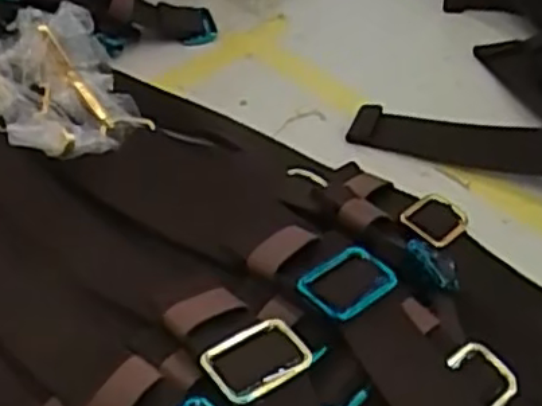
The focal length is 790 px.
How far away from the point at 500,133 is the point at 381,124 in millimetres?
78

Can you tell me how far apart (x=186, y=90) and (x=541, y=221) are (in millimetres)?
262

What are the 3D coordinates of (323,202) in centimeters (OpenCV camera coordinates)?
(2.8, 0.0, 43.3)

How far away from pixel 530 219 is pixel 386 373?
181 millimetres

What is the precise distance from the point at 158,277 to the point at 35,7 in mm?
257

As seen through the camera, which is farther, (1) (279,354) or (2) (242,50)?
(2) (242,50)

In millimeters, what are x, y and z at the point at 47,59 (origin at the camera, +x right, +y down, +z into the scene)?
(-155, -99, 545)

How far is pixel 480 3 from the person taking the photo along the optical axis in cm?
64.5

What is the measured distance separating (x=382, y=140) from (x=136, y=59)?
20.6 cm

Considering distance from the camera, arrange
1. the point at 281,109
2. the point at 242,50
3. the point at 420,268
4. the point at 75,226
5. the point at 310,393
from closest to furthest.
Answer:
the point at 310,393 < the point at 420,268 < the point at 75,226 < the point at 281,109 < the point at 242,50

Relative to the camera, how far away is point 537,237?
0.479 meters

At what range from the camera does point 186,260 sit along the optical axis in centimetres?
42.2

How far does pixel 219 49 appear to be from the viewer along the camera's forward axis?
62.4 cm

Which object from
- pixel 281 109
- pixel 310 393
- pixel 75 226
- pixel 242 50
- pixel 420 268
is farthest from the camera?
pixel 242 50

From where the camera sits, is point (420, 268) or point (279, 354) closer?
point (279, 354)

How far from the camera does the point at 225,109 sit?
571 mm

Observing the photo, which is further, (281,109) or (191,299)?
(281,109)

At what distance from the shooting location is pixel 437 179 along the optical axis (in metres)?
0.510

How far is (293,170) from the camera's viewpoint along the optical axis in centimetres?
49.2

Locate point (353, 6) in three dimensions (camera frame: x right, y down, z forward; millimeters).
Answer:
(68, -164, 669)

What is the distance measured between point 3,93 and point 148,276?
7.14 inches

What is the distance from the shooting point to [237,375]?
1.083ft

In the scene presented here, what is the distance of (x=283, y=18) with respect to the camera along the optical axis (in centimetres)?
65.2
